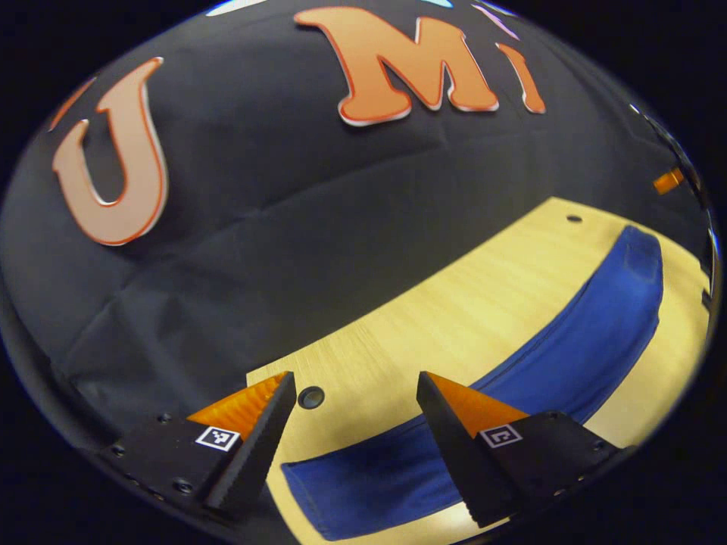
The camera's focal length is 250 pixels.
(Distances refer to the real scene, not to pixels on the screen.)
distance from the point at (246, 443) to the point at (391, 312) is roughly 469 mm
Ranking the point at (228, 228) and the point at (380, 397) by depth, the farther comes out as the point at (380, 397).
Of the point at (329, 309) and the point at (466, 444), the one nearer the lens is the point at (466, 444).
In camera coordinates, the point at (322, 151) has a depth of 276 mm.
From the lens, the point at (246, 443) is about 61 mm away.
The point at (380, 397) and the point at (466, 444) sit about 341 mm from each other.
